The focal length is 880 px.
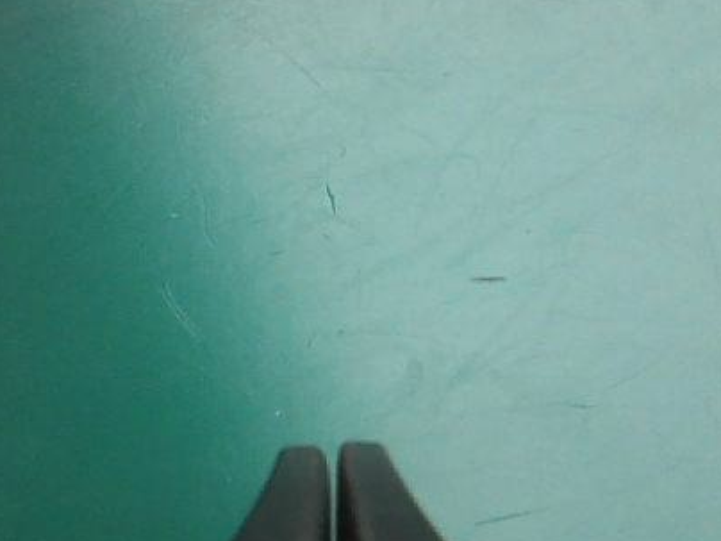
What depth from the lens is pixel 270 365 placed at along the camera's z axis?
0.770 feet

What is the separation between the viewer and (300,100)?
0.874ft

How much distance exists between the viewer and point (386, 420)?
0.228 meters

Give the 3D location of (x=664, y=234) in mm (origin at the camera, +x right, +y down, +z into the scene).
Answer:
(82, -10, 244)

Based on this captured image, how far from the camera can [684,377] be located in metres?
0.229

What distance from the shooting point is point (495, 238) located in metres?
0.246

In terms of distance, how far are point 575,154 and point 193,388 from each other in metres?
0.126

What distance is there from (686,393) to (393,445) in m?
0.075

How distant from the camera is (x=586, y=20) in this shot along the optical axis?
10.76 inches

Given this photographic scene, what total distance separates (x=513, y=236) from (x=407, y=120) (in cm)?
4.8

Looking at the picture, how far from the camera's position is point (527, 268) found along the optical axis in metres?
0.242

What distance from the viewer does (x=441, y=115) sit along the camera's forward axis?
262mm

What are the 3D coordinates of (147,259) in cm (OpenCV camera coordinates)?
(-6.1, -0.3, 24.8)

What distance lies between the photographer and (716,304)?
9.28 inches

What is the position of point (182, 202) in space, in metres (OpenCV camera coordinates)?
(-0.052, -0.020, 0.255)

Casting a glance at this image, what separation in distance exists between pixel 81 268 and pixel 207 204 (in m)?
0.040

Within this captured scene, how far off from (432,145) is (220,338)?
0.083 m

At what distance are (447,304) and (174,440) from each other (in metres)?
0.081
